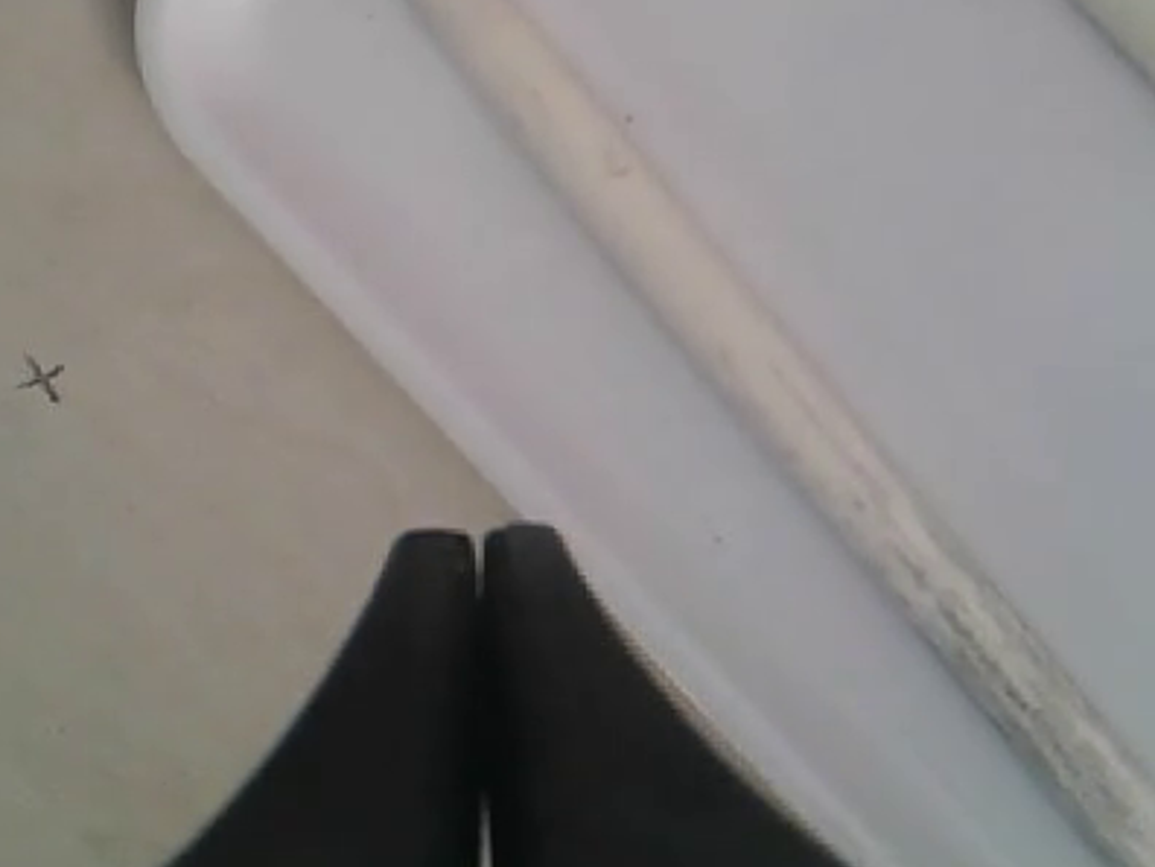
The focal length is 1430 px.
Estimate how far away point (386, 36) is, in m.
0.247
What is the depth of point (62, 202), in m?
0.258
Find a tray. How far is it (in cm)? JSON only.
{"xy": [1133, 395], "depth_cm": 23.9}
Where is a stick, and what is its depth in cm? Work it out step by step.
Position in the image: (476, 18)
Endpoints: (753, 424), (819, 371)
Size in pixels = √((819 - 753)² + (424 - 371)²) = 85 px
Actual size ≈ 1.4 cm
Distance = focal length · actual size / size in pixels = 1430 · 1.4 / 85 = 23.6 cm
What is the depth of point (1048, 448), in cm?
24.2
